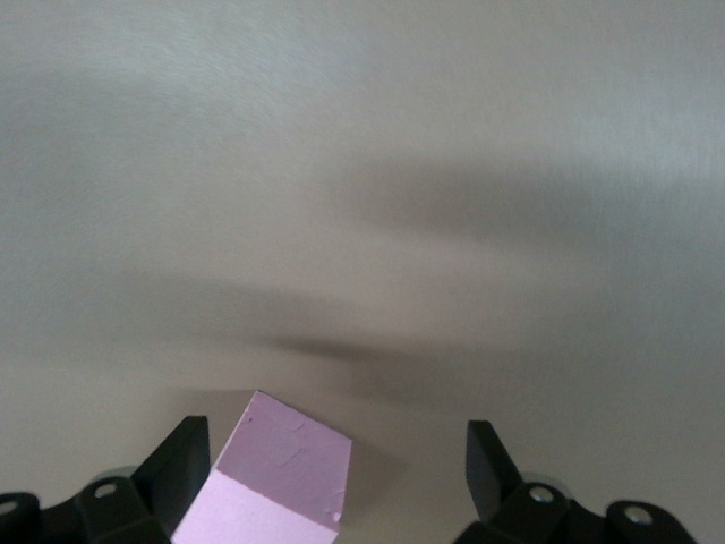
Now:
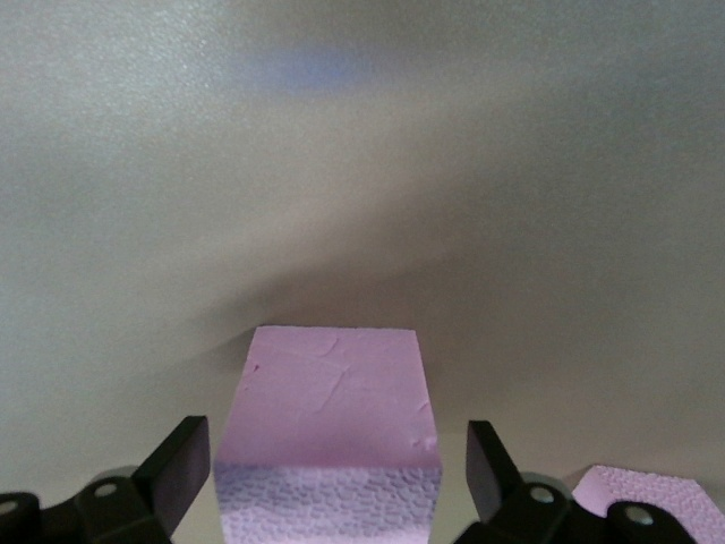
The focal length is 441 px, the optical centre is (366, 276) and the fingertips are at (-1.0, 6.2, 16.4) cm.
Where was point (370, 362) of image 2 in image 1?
[318, 449]
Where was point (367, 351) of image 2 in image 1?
[318, 441]
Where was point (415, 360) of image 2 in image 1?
[344, 461]
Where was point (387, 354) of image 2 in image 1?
[329, 448]
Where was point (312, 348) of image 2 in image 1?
[286, 422]
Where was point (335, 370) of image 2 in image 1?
[296, 444]
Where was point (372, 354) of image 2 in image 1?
[320, 444]
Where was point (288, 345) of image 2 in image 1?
[272, 413]
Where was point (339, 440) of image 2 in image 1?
[287, 490]
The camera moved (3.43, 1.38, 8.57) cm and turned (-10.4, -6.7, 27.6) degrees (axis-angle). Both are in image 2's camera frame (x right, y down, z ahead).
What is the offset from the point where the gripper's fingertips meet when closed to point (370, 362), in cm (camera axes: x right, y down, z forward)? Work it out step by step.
In image 1: (318, 449)
Lens distortion: small
Without the rotation = (318, 449) rotated by (10.4, 6.7, -27.6) degrees = (432, 356)
Shift in x = 432 - 370 = 62 px
Pixels from centre = 432 - 366 = 66 px
Depth = (focal length * move right - pixels from centre * move ahead) / shift = (441 * 3.43 - 66 * 8.57) / 62 = (1512.63 - 565.62) / 62 = 947.01 / 62 = 15.3 cm
Right of the camera = (x - centre x) * depth / focal length = (370 - 366) * 15.3 / 441 = 0.1 cm
Down from the camera = (y - centre y) * depth / focal length = (362 - 276) * 15.3 / 441 = 3.0 cm
From the fingertips = (right, down, depth) - fingertips = (0.1, 3.0, 15.3) - (-1.0, 6.2, 16.4) = (1.1, -3.2, -1.1) cm
If I closed now, would that point be between the fingertips? no
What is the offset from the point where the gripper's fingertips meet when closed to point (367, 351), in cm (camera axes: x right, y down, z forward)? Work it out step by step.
In image 1: (318, 441)
Lens distortion: small
Without the rotation = (318, 441) rotated by (10.4, 6.7, -27.6) degrees = (429, 349)
Shift in x = 429 - 367 = 62 px
Pixels from centre = 429 - 366 = 63 px
Depth = (focal length * move right - pixels from centre * move ahead) / shift = (441 * 3.43 - 63 * 8.57) / 62 = (1512.63 - 539.91) / 62 = 972.72 / 62 = 15.7 cm
Right of the camera = (x - centre x) * depth / focal length = (367 - 366) * 15.7 / 441 = 0.0 cm
Down from the camera = (y - centre y) * depth / focal length = (351 - 276) * 15.7 / 441 = 2.7 cm
From the fingertips = (right, down, depth) - fingertips = (0.0, 2.7, 15.7) - (-1.0, 6.2, 16.4) = (1.0, -3.5, -0.7) cm
If I closed now, would that point be between the fingertips? no
